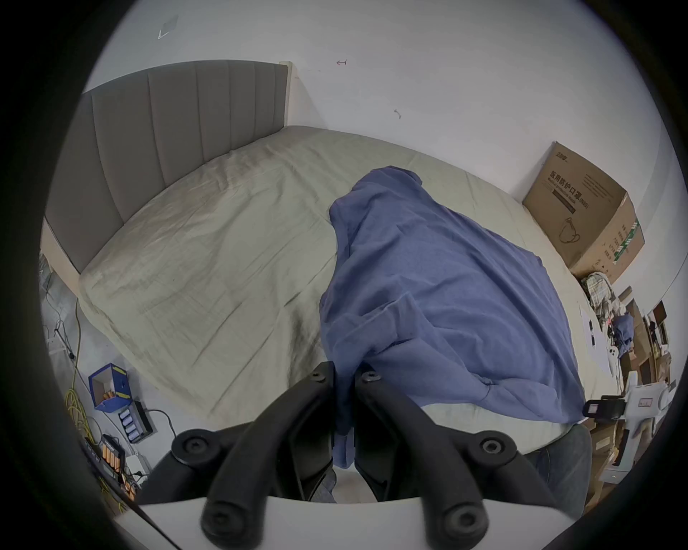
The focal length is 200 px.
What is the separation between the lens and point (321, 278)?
0.889ft

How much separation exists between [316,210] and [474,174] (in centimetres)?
104.6

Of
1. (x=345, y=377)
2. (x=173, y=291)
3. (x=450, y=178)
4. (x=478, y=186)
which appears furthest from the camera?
(x=478, y=186)

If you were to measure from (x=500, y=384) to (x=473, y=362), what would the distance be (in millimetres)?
59

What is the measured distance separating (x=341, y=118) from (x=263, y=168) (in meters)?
0.703

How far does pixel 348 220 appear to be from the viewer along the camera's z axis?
0.344 metres

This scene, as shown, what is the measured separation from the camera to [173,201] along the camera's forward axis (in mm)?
337

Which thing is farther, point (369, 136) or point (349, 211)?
point (369, 136)

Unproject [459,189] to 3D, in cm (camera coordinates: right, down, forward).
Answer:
(42.6, -31.7, 63.0)

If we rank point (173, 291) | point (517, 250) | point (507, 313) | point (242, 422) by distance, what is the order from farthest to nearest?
point (517, 250) > point (507, 313) > point (173, 291) > point (242, 422)

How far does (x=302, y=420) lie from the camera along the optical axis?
61 mm

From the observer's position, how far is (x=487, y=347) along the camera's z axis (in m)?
0.235

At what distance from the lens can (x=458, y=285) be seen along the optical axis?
0.992ft

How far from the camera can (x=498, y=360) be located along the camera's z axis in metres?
0.224

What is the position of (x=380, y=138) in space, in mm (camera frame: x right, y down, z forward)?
(189, -730, 908)

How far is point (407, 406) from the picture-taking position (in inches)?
2.51

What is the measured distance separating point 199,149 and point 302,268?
55.8 centimetres

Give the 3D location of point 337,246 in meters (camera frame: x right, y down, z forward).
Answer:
(-0.011, -0.046, 0.315)

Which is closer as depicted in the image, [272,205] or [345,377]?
[345,377]

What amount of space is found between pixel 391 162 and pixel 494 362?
0.687 meters

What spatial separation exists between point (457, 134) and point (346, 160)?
0.714m

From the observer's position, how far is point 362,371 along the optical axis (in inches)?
3.68

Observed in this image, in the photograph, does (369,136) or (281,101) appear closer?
(281,101)
